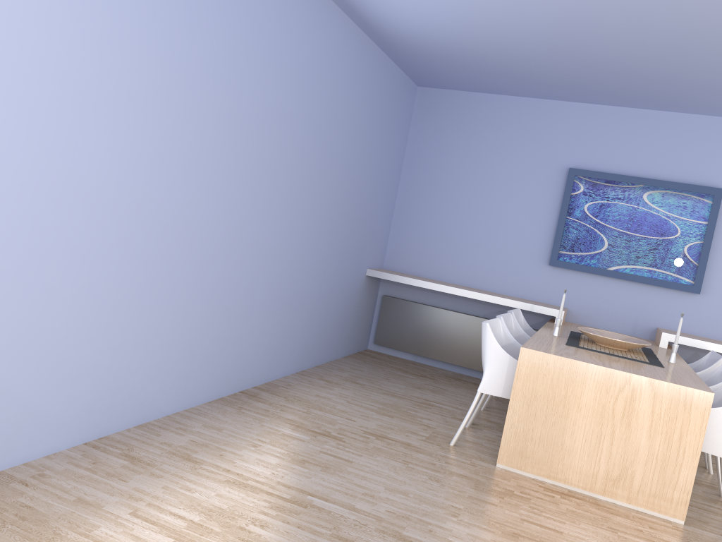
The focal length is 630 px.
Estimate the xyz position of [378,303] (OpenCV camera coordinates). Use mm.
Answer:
(184, 335, 6391)

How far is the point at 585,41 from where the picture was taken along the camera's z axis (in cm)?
414

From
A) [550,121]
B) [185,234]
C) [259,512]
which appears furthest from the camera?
[550,121]

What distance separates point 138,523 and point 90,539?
0.19 metres

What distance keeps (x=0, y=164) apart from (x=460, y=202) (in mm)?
4473

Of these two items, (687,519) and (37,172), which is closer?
(37,172)

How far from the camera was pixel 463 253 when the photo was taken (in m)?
6.08

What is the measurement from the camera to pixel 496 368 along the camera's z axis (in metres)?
3.81

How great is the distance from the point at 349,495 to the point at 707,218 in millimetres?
4083

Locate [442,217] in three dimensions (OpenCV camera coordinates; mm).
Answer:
(802, -531, 6155)

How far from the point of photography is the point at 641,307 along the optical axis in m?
5.51

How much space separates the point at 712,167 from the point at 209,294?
14.2ft

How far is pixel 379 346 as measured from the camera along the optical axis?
639 centimetres

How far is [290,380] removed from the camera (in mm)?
4665

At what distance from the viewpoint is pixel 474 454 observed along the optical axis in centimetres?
379

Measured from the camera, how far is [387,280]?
20.9ft

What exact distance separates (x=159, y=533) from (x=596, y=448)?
2349 millimetres

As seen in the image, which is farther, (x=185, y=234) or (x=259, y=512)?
(x=185, y=234)

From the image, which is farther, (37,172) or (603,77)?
(603,77)

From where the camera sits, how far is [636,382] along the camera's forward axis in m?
3.38

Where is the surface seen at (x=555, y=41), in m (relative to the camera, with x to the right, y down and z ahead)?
(1.32, -1.55, 4.24)

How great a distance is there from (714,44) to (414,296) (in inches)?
133

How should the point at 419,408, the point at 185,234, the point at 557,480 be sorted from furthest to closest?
the point at 419,408 → the point at 557,480 → the point at 185,234
